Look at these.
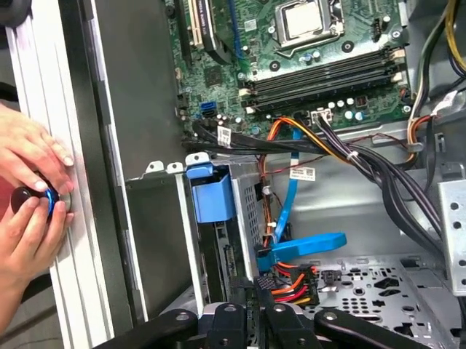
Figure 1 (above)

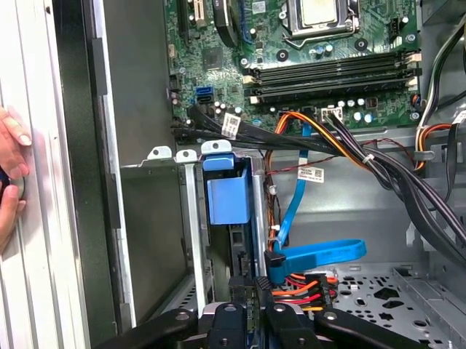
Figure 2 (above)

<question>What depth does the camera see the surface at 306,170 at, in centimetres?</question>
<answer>25.3 centimetres.</answer>
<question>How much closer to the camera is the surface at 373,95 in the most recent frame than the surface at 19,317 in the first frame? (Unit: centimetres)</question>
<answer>91.1 centimetres.</answer>
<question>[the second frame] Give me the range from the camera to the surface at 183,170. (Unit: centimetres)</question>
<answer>32.8 centimetres.</answer>
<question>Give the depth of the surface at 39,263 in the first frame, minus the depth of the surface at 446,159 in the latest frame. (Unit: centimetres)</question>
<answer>21.3 centimetres.</answer>
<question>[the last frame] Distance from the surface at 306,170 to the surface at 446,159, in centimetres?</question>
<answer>10.4 centimetres.</answer>
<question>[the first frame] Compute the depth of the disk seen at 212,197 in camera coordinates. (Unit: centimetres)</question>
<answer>19.7 centimetres.</answer>
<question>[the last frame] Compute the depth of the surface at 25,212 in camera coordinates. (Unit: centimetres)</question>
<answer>37.9 centimetres.</answer>
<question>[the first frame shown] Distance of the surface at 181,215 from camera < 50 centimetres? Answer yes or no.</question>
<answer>Yes.</answer>
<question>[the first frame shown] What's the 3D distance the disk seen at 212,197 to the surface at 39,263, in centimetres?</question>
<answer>37.5 centimetres.</answer>
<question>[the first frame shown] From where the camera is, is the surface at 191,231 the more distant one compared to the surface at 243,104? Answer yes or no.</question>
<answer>No.</answer>
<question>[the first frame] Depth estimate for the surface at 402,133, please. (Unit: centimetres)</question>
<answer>28.5 centimetres.</answer>
